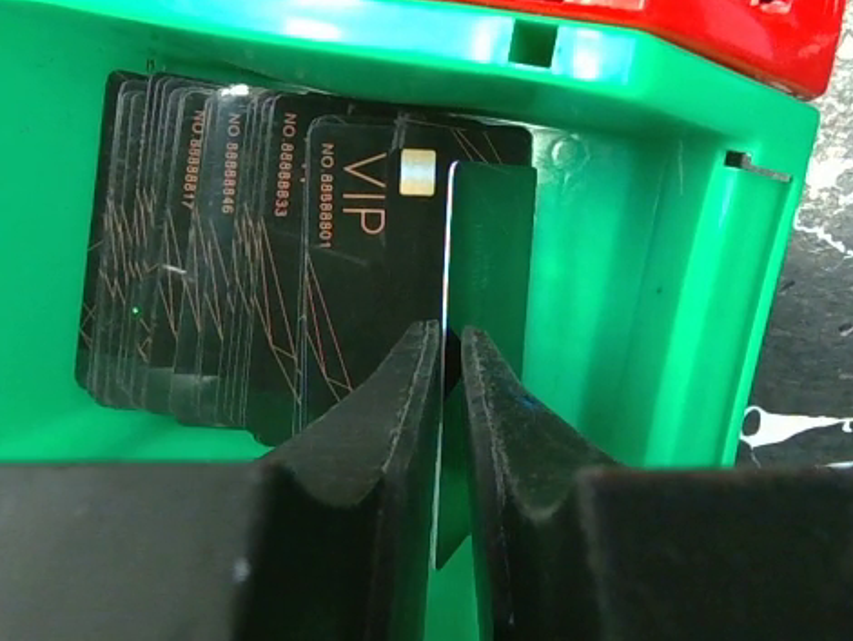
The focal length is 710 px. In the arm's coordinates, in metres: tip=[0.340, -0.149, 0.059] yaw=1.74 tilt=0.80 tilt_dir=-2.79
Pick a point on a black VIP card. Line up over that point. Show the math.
Black VIP card: pixel (376, 175)
Going straight down, the gripper lands at: (479, 310)
Error right in the picture ≈ -0.022 m
Error up in the picture ≈ 0.034 m
Picture right, in the arm's axes = (cos(yaw), sin(yaw)) = (cos(1.74), sin(1.74)) = (-0.168, 0.986)
Picture up, in the arm's axes = (-sin(yaw), cos(yaw)) = (-0.986, -0.168)
Move = error right · picture right + error up · picture up = -0.022 · (-0.168, 0.986) + 0.034 · (-0.986, -0.168) = (-0.030, -0.027) m
New position = tip + move = (0.340, -0.149) + (-0.030, -0.027) = (0.310, -0.176) m
Distance to move = √((-0.030)² + (-0.027)²) = 0.040 m
Lined up before moving (within 0.02 m)? 0.040 ≥ 0.02, so no
